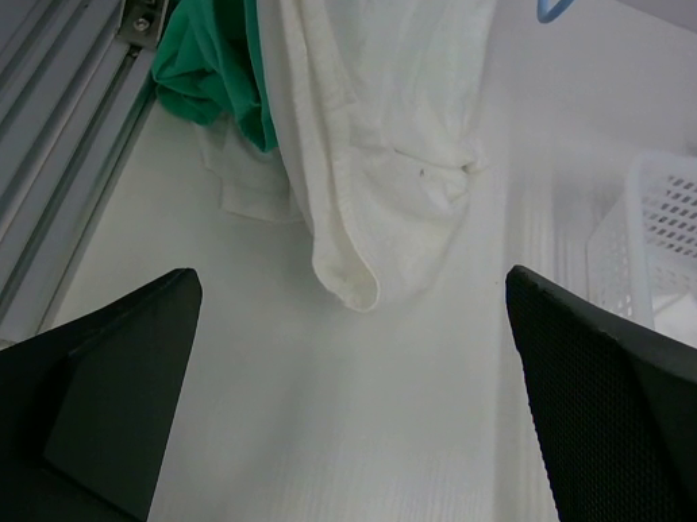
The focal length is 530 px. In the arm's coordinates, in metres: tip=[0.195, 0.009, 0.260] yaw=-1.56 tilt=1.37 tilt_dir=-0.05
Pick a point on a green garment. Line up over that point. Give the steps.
Green garment: pixel (222, 69)
Going straight down, the gripper lands at: (252, 404)
Offset right in the image ≈ -0.047 m
Offset up in the image ≈ 0.146 m
Image right, in the arm's axes = (cos(yaw), sin(yaw)) = (cos(-1.56), sin(-1.56)) = (0.011, -1.000)
Image up, in the arm's axes = (-sin(yaw), cos(yaw)) = (1.000, 0.011)
Move = offset right × image right + offset up × image up = -0.047 × (0.011, -1.000) + 0.146 × (1.000, 0.011) = (0.145, 0.049) m
New position = tip + move = (0.195, 0.009) + (0.145, 0.049) = (0.340, 0.058) m
Length of the move = √(0.145² + 0.049²) = 0.153 m
Lined up before the move (within 0.02 m)? 0.153 ≥ 0.02, so no
